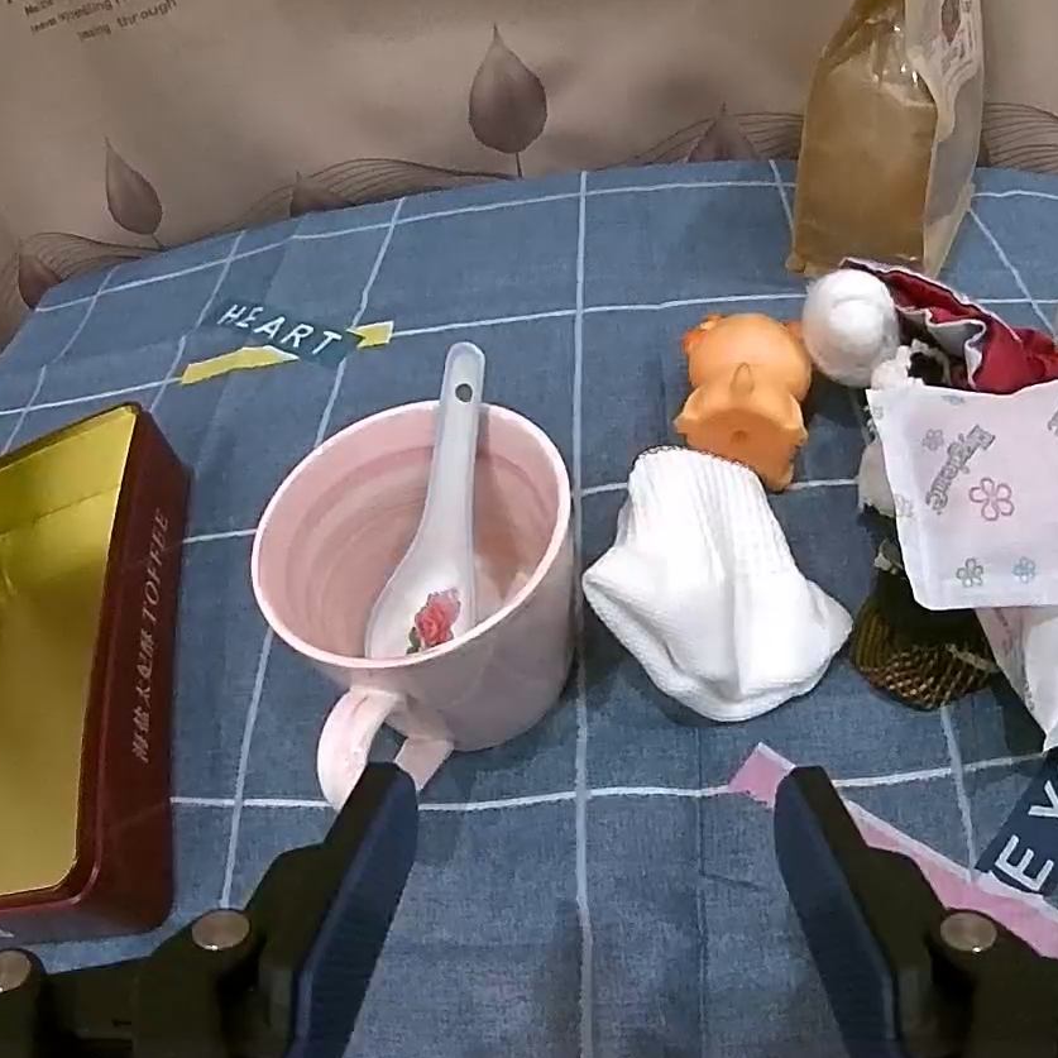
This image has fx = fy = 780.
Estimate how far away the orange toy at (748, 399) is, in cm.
30.1
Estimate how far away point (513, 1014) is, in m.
0.199
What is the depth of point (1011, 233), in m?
0.402
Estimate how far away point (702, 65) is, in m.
0.420
